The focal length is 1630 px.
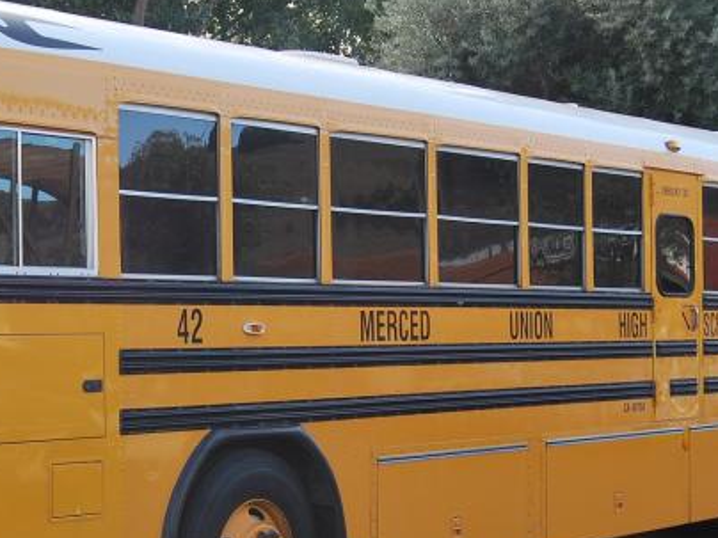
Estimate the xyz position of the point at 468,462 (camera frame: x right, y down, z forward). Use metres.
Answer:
(0.60, 1.06, 8.98)

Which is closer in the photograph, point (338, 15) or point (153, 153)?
point (153, 153)

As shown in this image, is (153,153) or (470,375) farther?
(470,375)

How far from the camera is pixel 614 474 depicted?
33.3 feet

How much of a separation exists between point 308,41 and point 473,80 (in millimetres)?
11358

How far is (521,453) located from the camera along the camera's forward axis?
939 centimetres

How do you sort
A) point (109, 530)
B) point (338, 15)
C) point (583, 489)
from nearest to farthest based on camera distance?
point (109, 530) → point (583, 489) → point (338, 15)

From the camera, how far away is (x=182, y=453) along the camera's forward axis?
23.9ft

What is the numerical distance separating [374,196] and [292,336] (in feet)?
3.18

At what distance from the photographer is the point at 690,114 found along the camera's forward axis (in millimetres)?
23306

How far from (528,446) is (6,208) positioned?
3948 millimetres

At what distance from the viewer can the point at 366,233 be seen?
27.4ft

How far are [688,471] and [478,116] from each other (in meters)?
3.14

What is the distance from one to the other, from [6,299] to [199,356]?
3.85 ft

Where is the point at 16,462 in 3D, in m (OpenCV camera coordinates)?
(-1.38, 0.78, 6.49)

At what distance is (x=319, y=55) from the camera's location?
9379mm

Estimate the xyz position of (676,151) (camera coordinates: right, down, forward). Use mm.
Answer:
(2098, -777, 11022)

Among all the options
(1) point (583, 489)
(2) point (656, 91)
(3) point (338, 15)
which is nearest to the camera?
(1) point (583, 489)

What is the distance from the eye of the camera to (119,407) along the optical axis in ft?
22.8

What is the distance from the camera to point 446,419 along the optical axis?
886 centimetres

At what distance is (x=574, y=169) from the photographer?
9.98 metres

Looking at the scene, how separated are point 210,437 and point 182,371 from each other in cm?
35

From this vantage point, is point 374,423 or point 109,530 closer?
point 109,530
